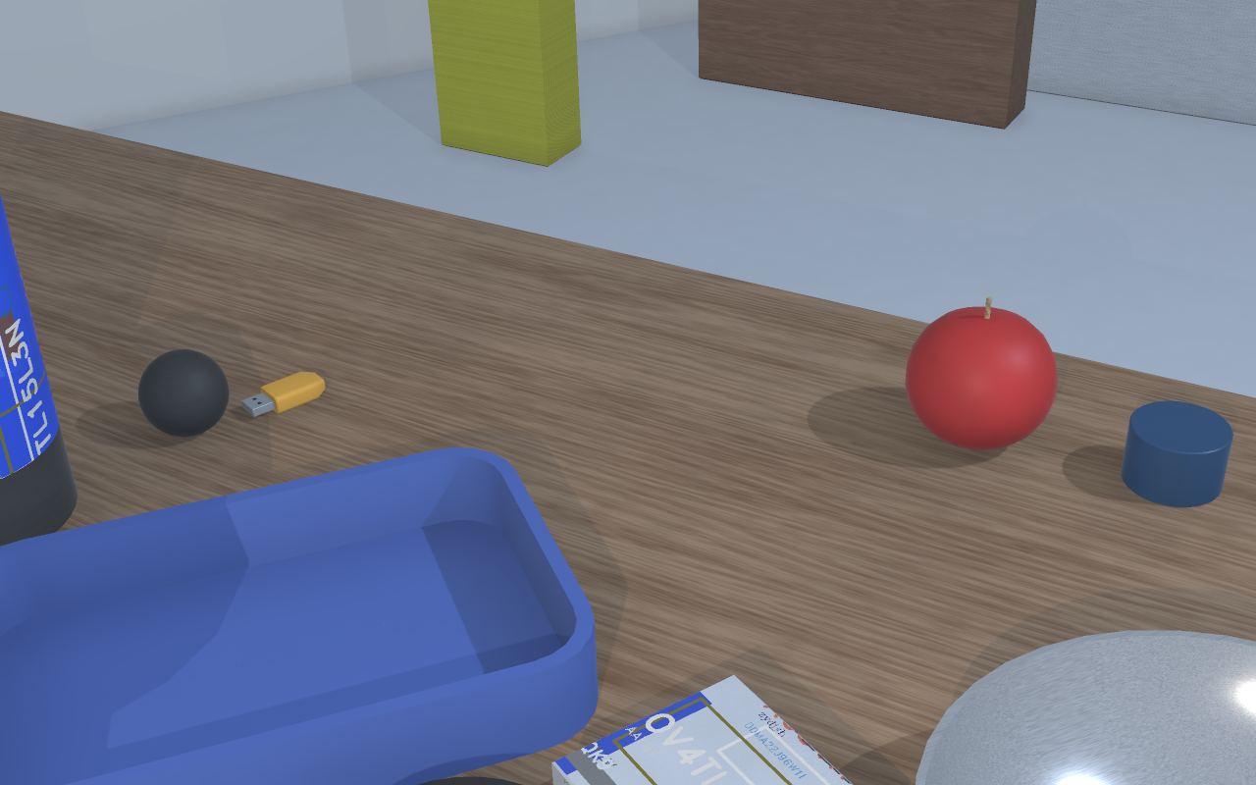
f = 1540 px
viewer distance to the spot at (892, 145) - 319 cm
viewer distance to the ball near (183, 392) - 73 cm
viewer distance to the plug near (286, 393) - 77 cm
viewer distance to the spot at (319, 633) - 62 cm
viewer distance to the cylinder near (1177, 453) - 67 cm
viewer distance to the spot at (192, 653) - 61 cm
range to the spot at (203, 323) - 86 cm
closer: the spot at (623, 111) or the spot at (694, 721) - the spot at (694, 721)
